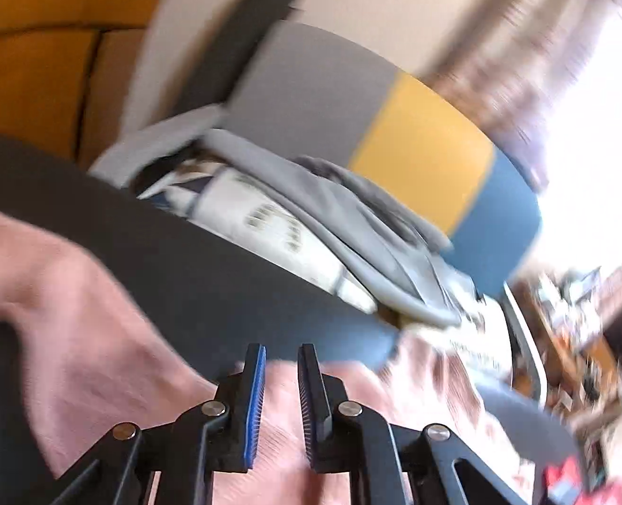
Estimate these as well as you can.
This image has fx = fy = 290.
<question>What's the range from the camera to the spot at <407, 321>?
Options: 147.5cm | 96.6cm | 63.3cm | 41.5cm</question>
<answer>63.3cm</answer>
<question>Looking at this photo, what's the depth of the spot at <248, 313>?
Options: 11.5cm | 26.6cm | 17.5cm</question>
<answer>26.6cm</answer>
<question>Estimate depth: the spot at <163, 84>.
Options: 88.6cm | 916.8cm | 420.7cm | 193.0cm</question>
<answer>88.6cm</answer>
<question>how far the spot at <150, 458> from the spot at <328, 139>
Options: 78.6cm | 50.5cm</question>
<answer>78.6cm</answer>
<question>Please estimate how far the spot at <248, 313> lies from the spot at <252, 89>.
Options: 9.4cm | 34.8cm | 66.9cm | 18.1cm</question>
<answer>66.9cm</answer>
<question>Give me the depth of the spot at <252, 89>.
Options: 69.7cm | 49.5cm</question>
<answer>69.7cm</answer>
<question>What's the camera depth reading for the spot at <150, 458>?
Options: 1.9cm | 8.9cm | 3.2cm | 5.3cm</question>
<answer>5.3cm</answer>
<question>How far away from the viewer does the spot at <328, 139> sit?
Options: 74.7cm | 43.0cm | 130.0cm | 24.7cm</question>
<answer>74.7cm</answer>
